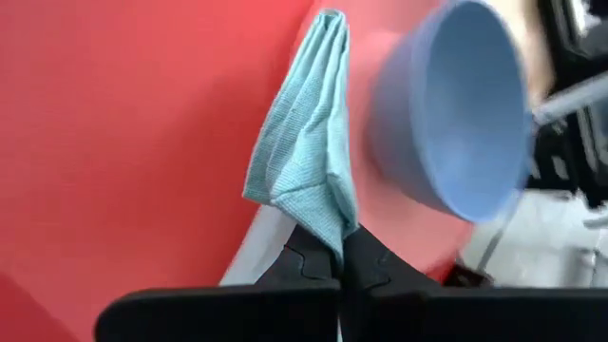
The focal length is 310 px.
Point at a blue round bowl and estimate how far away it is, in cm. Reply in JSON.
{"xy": [450, 123], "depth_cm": 27.2}
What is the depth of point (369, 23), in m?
0.26
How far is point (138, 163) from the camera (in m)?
0.17
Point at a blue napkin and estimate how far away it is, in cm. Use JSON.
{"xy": [298, 181], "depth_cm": 8.9}
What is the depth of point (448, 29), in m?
0.22
